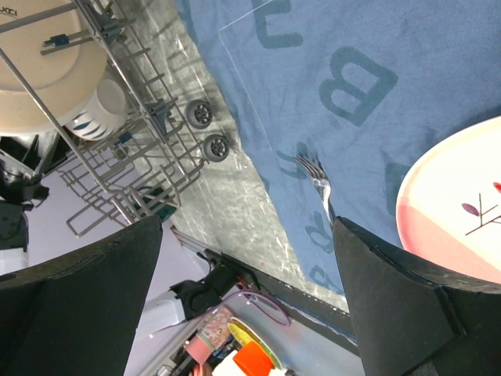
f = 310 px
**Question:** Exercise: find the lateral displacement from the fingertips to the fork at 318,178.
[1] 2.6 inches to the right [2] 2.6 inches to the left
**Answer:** 1

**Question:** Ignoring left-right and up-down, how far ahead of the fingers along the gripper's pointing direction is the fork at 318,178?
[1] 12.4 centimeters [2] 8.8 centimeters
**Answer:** 1

